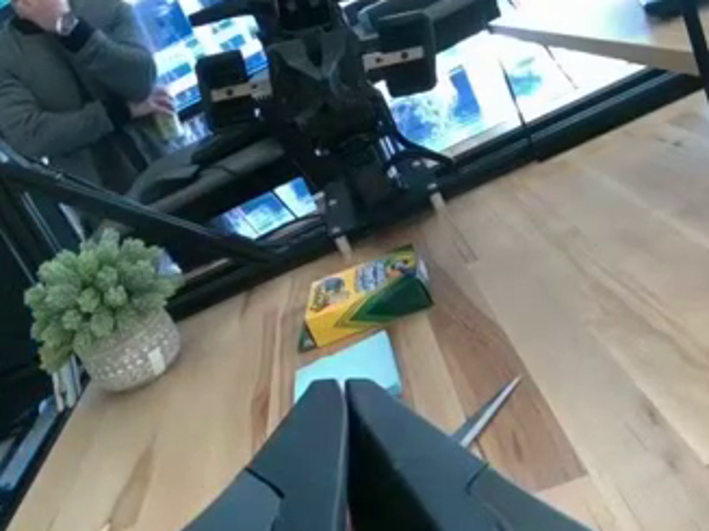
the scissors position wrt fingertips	9.4 centimeters to the right / 15.4 centimeters down / 24.4 centimeters forward
